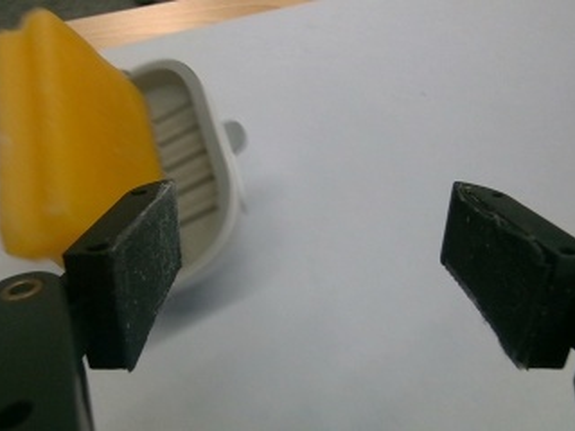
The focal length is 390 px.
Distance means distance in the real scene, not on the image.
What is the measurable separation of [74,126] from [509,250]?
0.471 ft

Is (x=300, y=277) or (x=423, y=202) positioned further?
(x=423, y=202)

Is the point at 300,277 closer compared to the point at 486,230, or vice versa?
the point at 486,230

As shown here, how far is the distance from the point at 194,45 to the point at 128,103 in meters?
0.127

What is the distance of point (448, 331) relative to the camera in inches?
8.86

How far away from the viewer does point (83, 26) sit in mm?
307

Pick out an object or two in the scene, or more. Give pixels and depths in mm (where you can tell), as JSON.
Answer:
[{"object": "yellow lid", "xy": [60, 169]}, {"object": "white container", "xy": [196, 169], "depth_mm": 201}]

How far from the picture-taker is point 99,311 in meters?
0.075

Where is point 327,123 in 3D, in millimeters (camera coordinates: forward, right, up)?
(283, 29, 67)

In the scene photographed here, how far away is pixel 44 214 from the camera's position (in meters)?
0.121

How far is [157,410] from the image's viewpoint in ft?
0.606

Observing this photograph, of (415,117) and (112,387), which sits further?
(415,117)

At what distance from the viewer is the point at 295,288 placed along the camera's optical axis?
223 millimetres

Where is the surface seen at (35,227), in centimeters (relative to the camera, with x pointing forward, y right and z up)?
(12.1, -7.9, -0.4)

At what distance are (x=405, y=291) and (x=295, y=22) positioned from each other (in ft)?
0.786

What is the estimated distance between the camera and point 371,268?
0.236m

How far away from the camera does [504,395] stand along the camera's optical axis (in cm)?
21.3
